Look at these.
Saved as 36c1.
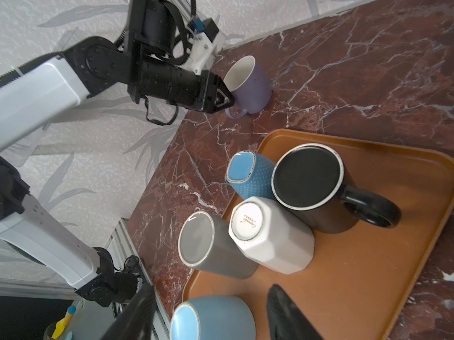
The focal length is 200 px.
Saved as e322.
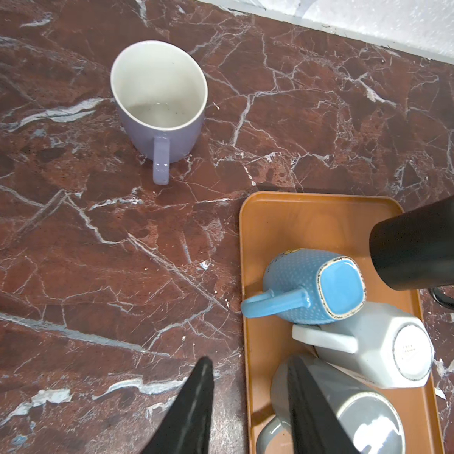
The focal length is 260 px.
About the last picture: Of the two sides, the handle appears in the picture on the right.
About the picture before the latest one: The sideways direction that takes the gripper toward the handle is right.
